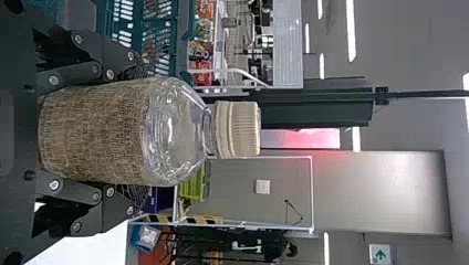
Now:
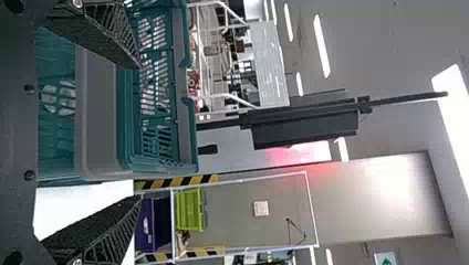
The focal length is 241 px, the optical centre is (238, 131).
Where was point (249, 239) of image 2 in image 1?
[247, 213]
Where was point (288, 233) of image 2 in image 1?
[285, 213]
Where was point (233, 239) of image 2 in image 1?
[233, 211]
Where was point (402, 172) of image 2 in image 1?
[412, 169]
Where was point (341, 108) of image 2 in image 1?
[356, 97]
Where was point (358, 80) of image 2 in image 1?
[384, 68]
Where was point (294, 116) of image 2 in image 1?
[306, 100]
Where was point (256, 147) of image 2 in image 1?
[262, 126]
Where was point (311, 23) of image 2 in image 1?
[343, 2]
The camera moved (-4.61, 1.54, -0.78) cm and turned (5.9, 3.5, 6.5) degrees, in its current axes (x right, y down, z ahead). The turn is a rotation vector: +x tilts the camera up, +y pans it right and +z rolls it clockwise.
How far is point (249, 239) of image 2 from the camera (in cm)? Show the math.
Same point in image 1: (247, 213)
Lens distortion: small
Corrected for the turn = (247, 213) rotated by (-5.9, -3.5, -6.5) degrees = (243, 241)
Disparity in x = 243 - 249 = -6 px, too small to triangulate
Depth ~ 210.2 cm
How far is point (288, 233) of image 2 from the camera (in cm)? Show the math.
Same point in image 1: (285, 213)
Lens distortion: small
Corrected for the turn = (285, 213) rotated by (-5.9, -3.5, -6.5) degrees = (282, 235)
Disparity in x = 282 - 288 = -6 px, too small to triangulate
Depth ~ 208.4 cm
